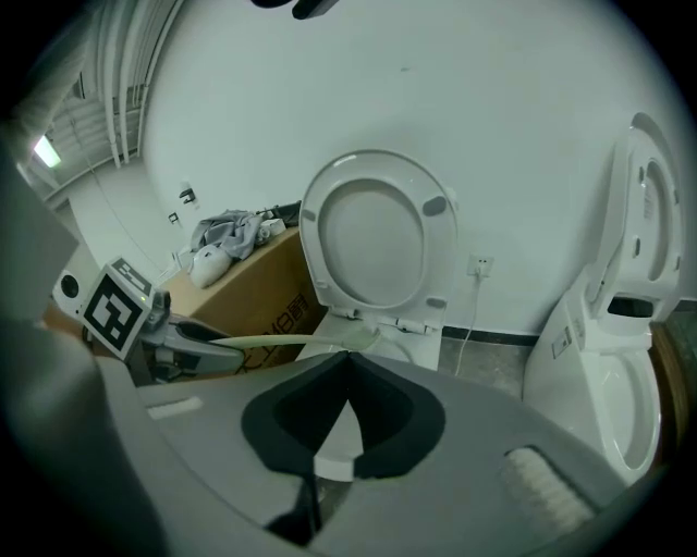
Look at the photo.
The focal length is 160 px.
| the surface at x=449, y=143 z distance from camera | 12.2 inches |
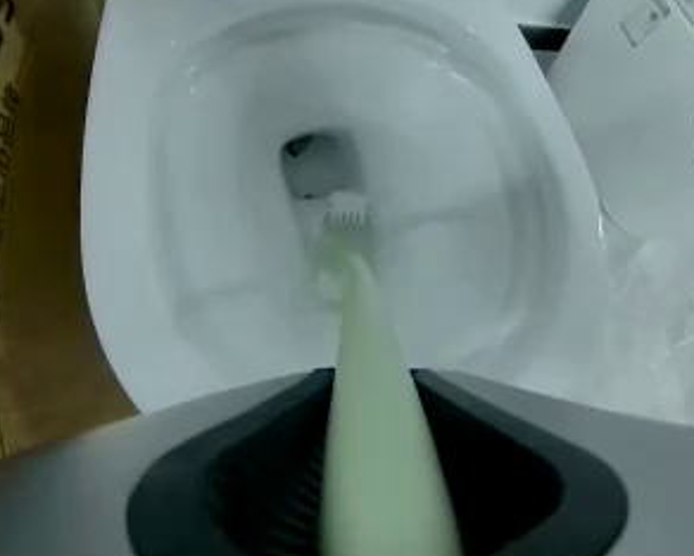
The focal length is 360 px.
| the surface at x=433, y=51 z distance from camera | 11.4 inches |
